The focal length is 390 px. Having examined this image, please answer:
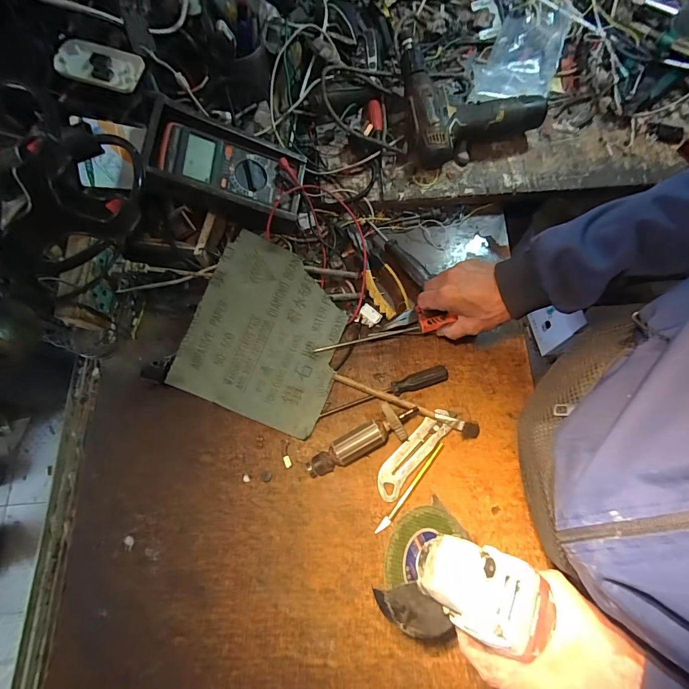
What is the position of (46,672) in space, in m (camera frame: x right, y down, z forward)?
(-0.315, 0.347, 0.413)

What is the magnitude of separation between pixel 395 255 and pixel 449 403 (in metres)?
0.225

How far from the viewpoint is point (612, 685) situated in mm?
274

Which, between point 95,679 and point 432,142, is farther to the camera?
point 432,142

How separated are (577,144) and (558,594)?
62.1cm

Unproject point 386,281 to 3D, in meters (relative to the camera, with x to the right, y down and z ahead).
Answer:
(0.060, -0.091, 0.562)

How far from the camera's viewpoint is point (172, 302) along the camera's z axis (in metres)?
0.554

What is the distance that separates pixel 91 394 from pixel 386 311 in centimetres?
41.1

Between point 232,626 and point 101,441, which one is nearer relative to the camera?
point 232,626

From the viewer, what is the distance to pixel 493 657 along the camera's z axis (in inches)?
12.03

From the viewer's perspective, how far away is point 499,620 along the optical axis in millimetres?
296

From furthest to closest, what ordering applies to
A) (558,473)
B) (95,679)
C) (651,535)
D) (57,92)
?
(57,92)
(95,679)
(558,473)
(651,535)

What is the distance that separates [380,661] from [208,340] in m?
0.418

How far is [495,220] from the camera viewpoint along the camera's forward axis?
599 mm

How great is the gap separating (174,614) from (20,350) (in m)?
0.320

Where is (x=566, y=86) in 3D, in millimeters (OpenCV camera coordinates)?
(356, -414, 627)

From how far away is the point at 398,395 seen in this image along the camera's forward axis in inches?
20.15

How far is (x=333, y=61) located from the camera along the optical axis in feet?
1.953

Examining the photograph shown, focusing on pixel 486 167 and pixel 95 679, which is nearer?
pixel 95 679

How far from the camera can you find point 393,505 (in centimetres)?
47.1

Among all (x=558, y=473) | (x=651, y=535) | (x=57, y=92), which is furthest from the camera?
(x=57, y=92)

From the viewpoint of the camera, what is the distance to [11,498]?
1.174 meters

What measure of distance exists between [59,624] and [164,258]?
0.452m
